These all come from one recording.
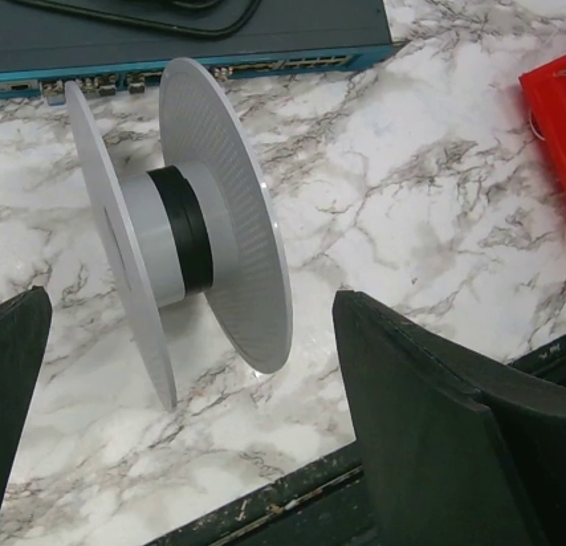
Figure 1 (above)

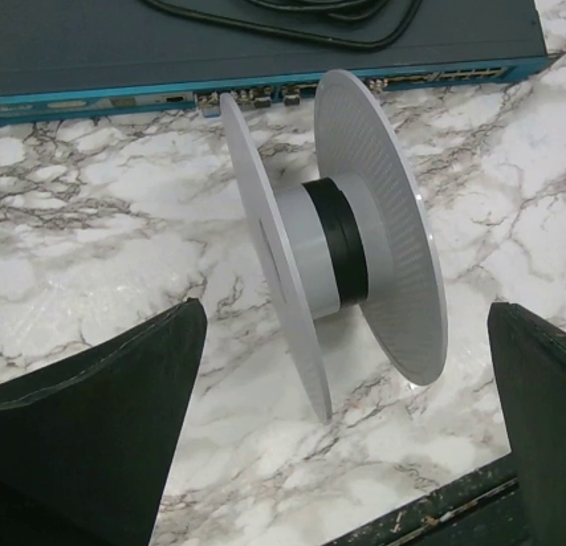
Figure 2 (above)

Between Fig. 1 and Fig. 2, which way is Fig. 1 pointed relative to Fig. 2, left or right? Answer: right
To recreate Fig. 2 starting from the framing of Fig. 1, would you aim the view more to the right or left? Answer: left
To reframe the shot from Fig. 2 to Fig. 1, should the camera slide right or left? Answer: right
